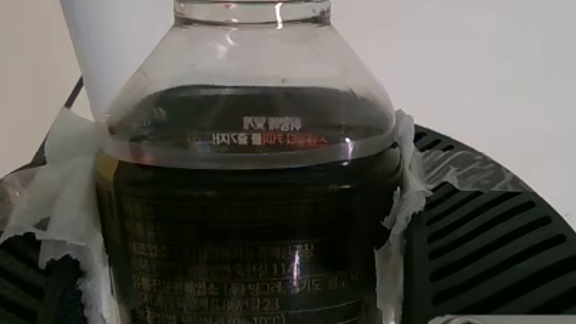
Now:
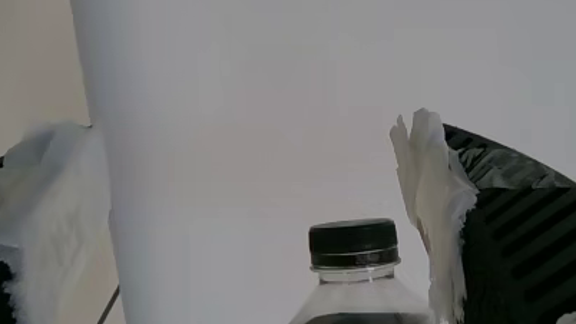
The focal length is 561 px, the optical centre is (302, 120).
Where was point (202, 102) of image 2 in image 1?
out of view
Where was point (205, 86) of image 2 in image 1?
out of view
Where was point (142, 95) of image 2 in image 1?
out of view
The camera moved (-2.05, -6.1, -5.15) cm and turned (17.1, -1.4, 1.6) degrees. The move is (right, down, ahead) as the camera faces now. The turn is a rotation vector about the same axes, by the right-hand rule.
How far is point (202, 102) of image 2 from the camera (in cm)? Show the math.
In image 1: out of view, so can't triangulate
Depth: about 64.2 cm
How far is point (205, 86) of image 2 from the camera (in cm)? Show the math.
In image 1: out of view, so can't triangulate
Depth: about 62.8 cm
